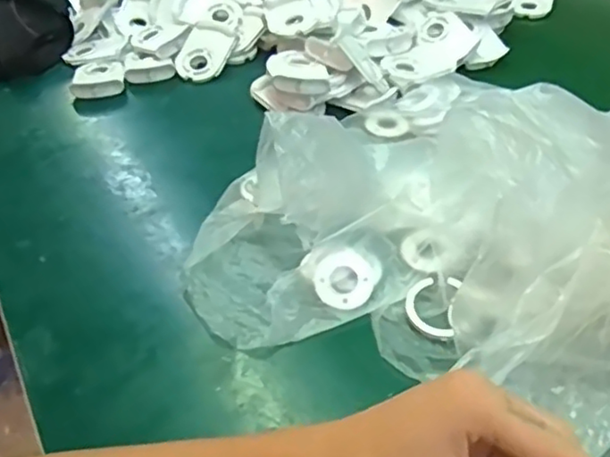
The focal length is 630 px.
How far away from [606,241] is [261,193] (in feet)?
0.85

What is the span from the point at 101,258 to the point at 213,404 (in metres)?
0.17

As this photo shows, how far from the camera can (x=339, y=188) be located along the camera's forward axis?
0.47 meters

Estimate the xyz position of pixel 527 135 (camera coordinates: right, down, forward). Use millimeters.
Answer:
(137, -57, 395)

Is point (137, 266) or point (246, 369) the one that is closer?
point (246, 369)

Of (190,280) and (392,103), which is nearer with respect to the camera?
(190,280)

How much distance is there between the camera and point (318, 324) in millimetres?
463

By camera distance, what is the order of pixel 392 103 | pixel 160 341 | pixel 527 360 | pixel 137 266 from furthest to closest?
pixel 392 103
pixel 137 266
pixel 160 341
pixel 527 360

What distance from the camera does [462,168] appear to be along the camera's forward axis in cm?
47.9

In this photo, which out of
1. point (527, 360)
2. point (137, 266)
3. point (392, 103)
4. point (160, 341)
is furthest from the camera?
point (392, 103)

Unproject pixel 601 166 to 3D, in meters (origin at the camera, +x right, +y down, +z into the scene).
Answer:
(0.178, -0.037, 0.386)

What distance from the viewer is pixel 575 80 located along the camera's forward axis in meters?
0.86

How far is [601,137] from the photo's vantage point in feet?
1.34

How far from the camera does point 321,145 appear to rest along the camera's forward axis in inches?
18.28

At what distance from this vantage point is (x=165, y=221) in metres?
0.55

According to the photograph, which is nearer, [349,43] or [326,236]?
[326,236]

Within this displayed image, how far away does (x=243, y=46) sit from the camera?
0.79m

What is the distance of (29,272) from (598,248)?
421 mm

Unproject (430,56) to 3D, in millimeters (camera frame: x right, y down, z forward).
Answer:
(148, -202, 748)

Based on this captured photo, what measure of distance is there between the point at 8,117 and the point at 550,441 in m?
0.63

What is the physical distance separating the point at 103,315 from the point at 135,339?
0.03m

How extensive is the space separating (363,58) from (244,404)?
1.371 ft

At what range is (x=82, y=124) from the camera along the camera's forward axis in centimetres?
69.0
